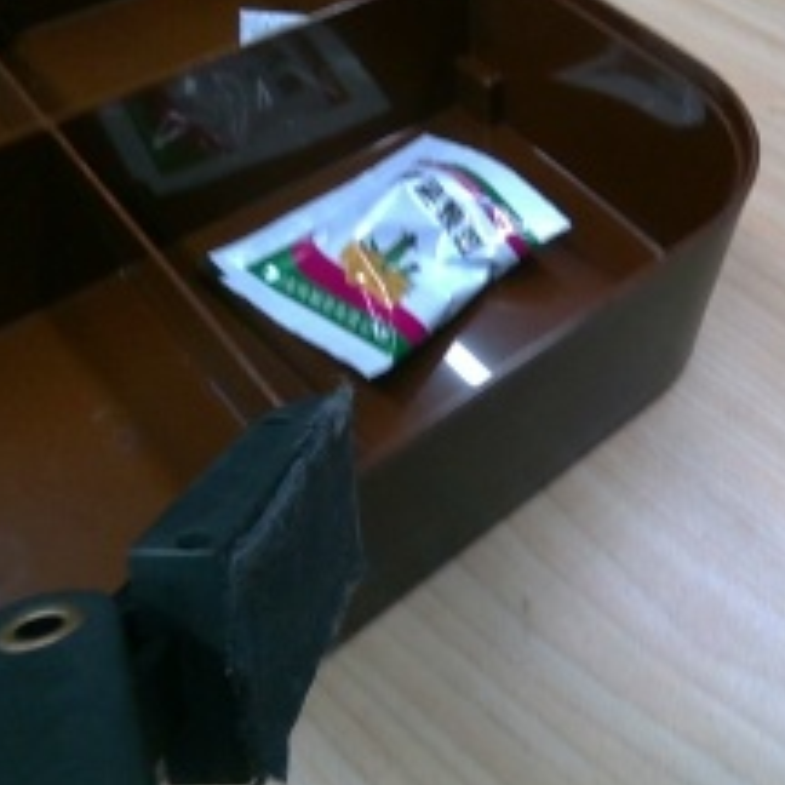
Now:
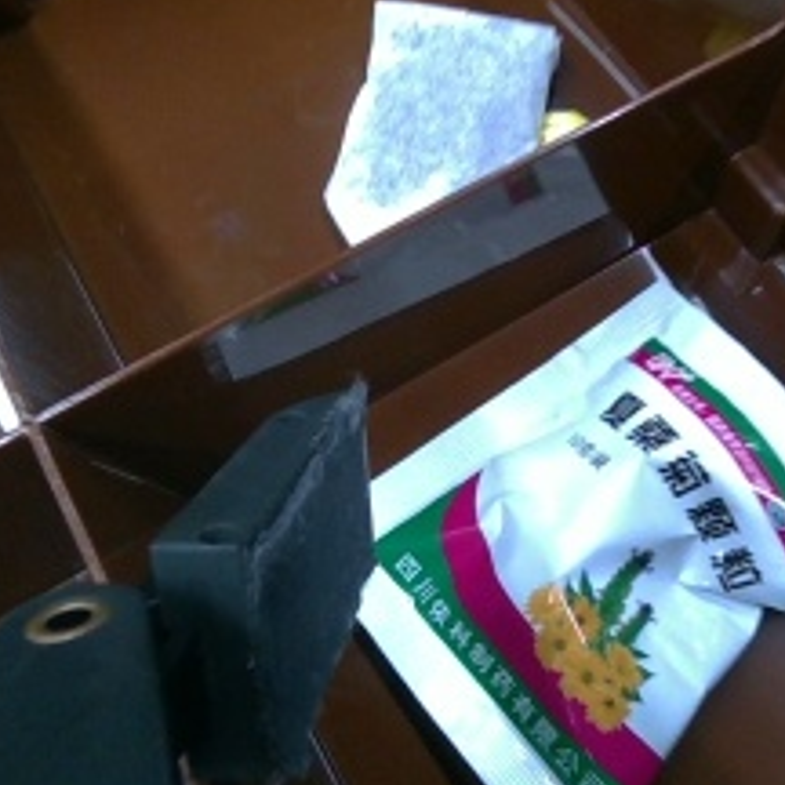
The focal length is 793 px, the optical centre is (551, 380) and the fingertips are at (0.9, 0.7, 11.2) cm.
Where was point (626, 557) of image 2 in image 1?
[399, 233]
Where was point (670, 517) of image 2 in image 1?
[426, 216]
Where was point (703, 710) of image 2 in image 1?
[458, 316]
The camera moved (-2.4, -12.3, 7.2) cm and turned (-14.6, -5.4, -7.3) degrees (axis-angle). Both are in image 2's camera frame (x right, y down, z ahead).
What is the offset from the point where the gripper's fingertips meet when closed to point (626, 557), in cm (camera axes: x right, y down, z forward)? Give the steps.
In image 1: (399, 233)
Lens distortion: small
Corrected for the turn = (399, 233) rotated by (14.6, 5.4, 7.3) degrees = (500, -3)
Disparity in y = -3 - 557 = -560 px
Pixels from centre = -3 - 380 = -383 px
Depth = (focal length * move down - pixels from centre * move ahead) / disparity = (793 * (-12.3) - (-383) * 7.2) / (-560) = (-9753.9 - (-2757.6)) / (-560) = -6996.3 / (-560) = 12.5 cm
Right of the camera = (x - centre x) * depth / focal length = (626 - 551) * 12.5 / 793 = 1.2 cm
Down from the camera = (y - centre y) * depth / focal length = (557 - 380) * 12.5 / 793 = 2.8 cm
From the fingertips = (right, down, depth) - fingertips = (1.2, 2.8, 12.5) - (0.9, 0.7, 11.2) = (0.3, 2.1, 1.3) cm
Would closing now pinch that exact spot? no
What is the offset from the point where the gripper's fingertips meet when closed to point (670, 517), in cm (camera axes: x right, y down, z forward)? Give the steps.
In image 1: (426, 216)
Lens distortion: small
Corrected for the turn = (426, 216) rotated by (14.6, 5.4, 7.3) degrees = (531, -20)
Disparity in y = -20 - 517 = -537 px
Pixels from centre = -20 - 380 = -400 px
Depth = (focal length * move down - pixels from centre * move ahead) / disparity = (793 * (-12.3) - (-400) * 7.2) / (-537) = (-9753.9 - (-2880)) / (-537) = -6873.9 / (-537) = 12.8 cm
Right of the camera = (x - centre x) * depth / focal length = (670 - 551) * 12.8 / 793 = 1.9 cm
Down from the camera = (y - centre y) * depth / focal length = (517 - 380) * 12.8 / 793 = 2.2 cm
From the fingertips = (right, down, depth) - fingertips = (1.9, 2.2, 12.8) - (0.9, 0.7, 11.2) = (1.0, 1.5, 1.6) cm
Would closing now pinch that exact spot? no
